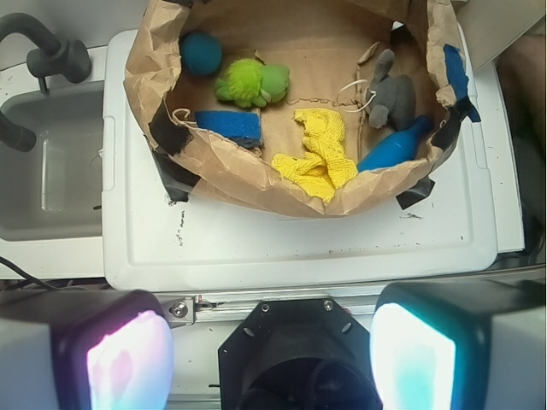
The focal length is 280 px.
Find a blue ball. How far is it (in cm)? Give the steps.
Pixel: (201, 53)
Edge pixels: (200, 32), (200, 75)
Span in pixels = 75 − 32 = 43 px
Actual span ≈ 4.2 cm
Distance from the camera = focal length × actual span / span in pixels = 280 × 4.2 / 43 = 27.3 cm
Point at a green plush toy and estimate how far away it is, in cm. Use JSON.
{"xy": [252, 83], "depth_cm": 26.2}
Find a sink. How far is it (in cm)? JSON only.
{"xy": [47, 171], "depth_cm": 39.6}
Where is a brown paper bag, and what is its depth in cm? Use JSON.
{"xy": [249, 175], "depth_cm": 16.8}
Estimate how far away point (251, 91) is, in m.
0.266
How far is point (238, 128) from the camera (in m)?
0.258
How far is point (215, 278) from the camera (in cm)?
28.4
